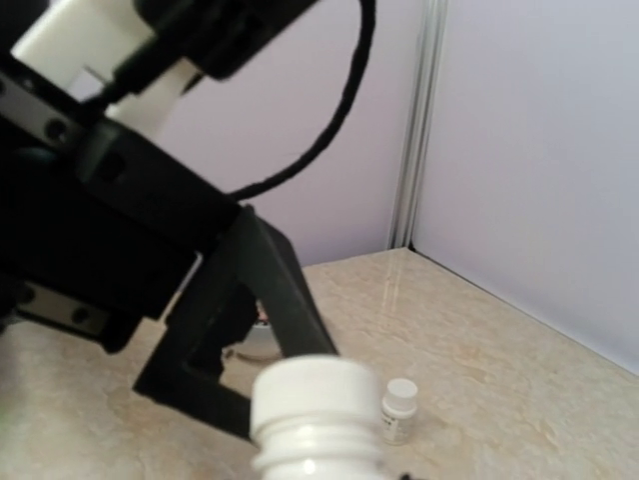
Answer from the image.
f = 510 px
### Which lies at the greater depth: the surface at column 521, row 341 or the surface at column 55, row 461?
surface at column 521, row 341

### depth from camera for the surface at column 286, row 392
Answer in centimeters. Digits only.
8.9

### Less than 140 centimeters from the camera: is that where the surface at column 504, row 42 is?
Yes.

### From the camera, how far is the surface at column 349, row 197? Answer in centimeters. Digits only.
89.7

